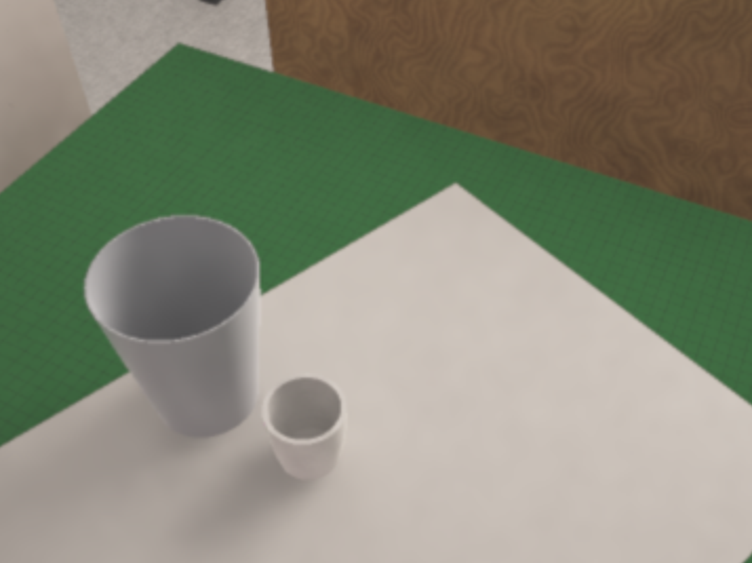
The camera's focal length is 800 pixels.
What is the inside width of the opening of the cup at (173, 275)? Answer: 91 millimeters
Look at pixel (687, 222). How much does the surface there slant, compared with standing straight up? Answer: 90°
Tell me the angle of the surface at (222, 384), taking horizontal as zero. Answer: 83°
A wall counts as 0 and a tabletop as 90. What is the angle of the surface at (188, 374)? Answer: 7°
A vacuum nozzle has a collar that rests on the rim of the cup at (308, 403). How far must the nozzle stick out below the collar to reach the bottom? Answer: 49 millimeters
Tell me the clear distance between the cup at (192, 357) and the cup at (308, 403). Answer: 19 millimeters
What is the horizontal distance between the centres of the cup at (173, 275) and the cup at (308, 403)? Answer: 83 millimeters
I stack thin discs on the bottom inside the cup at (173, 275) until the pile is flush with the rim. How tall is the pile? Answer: 110 millimeters
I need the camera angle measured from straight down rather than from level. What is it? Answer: 42°
